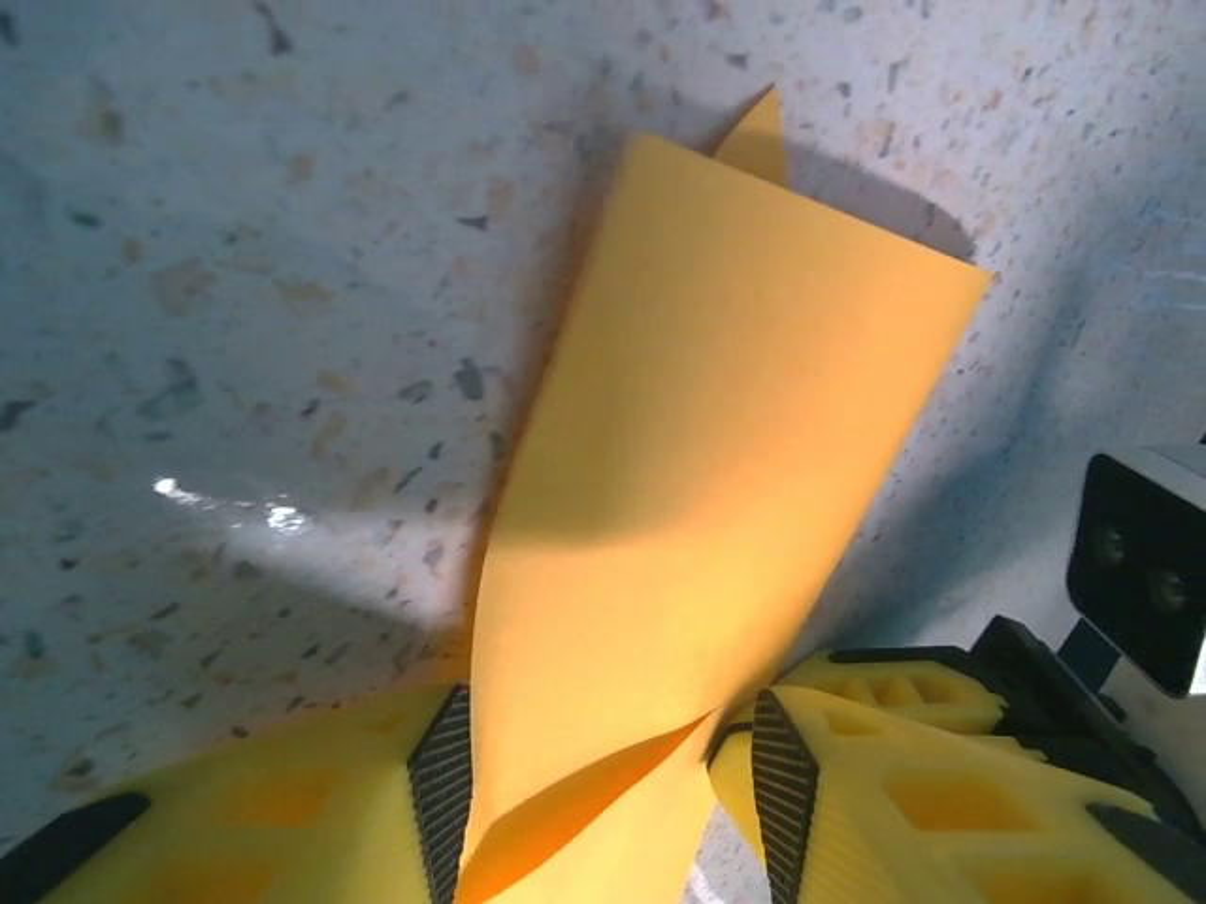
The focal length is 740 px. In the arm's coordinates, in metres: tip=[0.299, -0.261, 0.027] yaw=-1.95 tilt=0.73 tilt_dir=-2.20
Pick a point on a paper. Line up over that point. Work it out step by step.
Paper: at (715, 432)
Going straight down, the gripper lands at: (547, 653)
Gap right in the picture ≈ 0.029 m
Gap up in the picture ≈ 0.025 m
Picture right, in the arm's axes = (cos(yaw), sin(yaw)) = (cos(-1.95), sin(-1.95)) = (-0.370, -0.929)
Picture up, in the arm's axes = (-sin(yaw), cos(yaw)) = (0.929, -0.370)
Move = gap right × picture right + gap up × picture up = 0.029 × (-0.370, -0.929) + 0.025 × (0.929, -0.370) = (0.012, -0.036) m
New position = tip + move = (0.299, -0.261) + (0.012, -0.036) = (0.311, -0.297) m
Distance to move = √(0.012² + (-0.036)²) = 0.038 m
Lined up before moving (within 0.02 m)? 0.038 ≥ 0.02, so no
